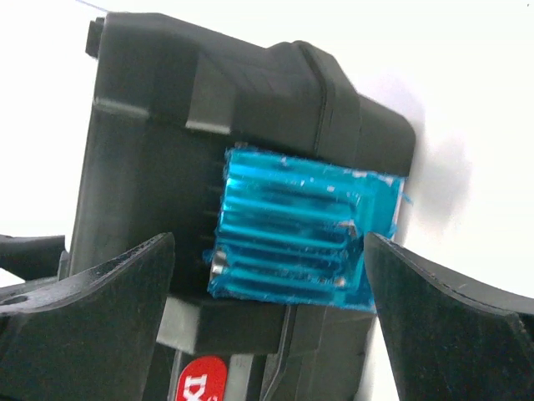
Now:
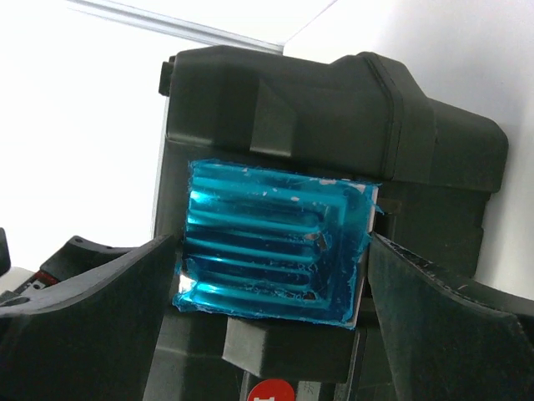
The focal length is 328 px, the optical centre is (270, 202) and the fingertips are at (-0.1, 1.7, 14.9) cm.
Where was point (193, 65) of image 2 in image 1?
[128, 28]
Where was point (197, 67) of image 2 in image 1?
[131, 30]
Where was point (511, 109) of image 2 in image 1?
[416, 108]
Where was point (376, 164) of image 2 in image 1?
[310, 144]
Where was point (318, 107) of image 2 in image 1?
[256, 84]
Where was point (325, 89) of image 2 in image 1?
[264, 69]
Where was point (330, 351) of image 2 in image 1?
[262, 323]
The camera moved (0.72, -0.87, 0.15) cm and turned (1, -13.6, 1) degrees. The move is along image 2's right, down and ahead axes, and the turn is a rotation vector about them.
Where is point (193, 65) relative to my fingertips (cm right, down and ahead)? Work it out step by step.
In image 1: (128, 28)
Lens distortion: small, but the parallax is too slight for a reliable depth
Estimated depth ≈ 15.0 cm
Right of the camera = (x − centre x) × depth ÷ focal length = (193 − 270) × 15.0 ÷ 328 = -3.5 cm
Down from the camera = (y − centre y) × depth ÷ focal length = (65 − 202) × 15.0 ÷ 328 = -6.3 cm
Offset = (right, down, depth) − fingertips = (-3.5, -6.3, 15.0) − (-0.1, 1.7, 14.9) = (-3.4, -8.0, 0.1) cm
Between the fingers? no
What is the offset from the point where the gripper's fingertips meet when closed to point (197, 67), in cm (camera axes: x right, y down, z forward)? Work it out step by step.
In image 1: (131, 30)
Lens distortion: small
Without the rotation = (131, 30) rotated by (-1, 13.6, -1) degrees = (214, 50)
Shift in x = 214 − 197 = 17 px
Pixels from centre = 214 − 270 = -56 px
Depth = (focal length × move right − pixels from centre × move ahead) ÷ shift = (328 × 0.72 − (-56) × 0.15) ÷ 17 = (236.16 − (-8.4)) ÷ 17 = 244.56 ÷ 17 = 14.4 cm
Right of the camera = (x − centre x) × depth ÷ focal length = (197 − 270) × 14.4 ÷ 328 = -3.2 cm
Down from the camera = (y − centre y) × depth ÷ focal length = (67 − 202) × 14.4 ÷ 328 = -5.9 cm
Offset = (right, down, depth) − fingertips = (-3.2, -5.9, 14.4) − (-0.1, 1.7, 14.9) = (-3.1, -7.6, -0.5) cm
Between the fingers? no
